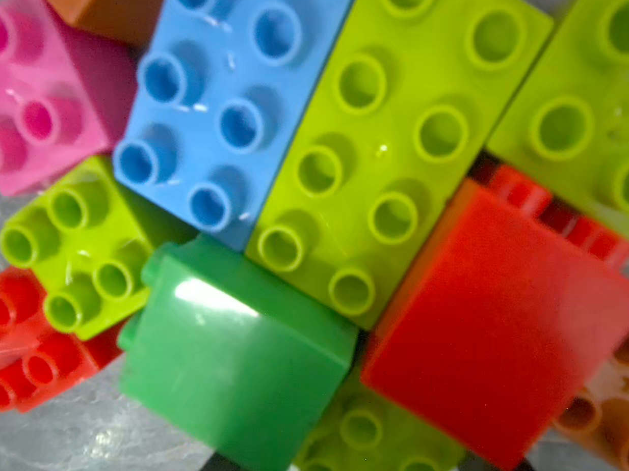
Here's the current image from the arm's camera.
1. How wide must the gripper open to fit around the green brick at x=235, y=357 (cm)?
That'd be about 3.8 cm.
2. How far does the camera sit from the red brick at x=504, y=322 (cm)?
That's 5.6 cm.
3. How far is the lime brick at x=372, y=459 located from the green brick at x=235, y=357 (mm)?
About 38 mm, straight-line.
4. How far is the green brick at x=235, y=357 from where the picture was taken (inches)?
Maybe 2.5 in.
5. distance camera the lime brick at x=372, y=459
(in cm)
I'd estimate 7.5 cm.
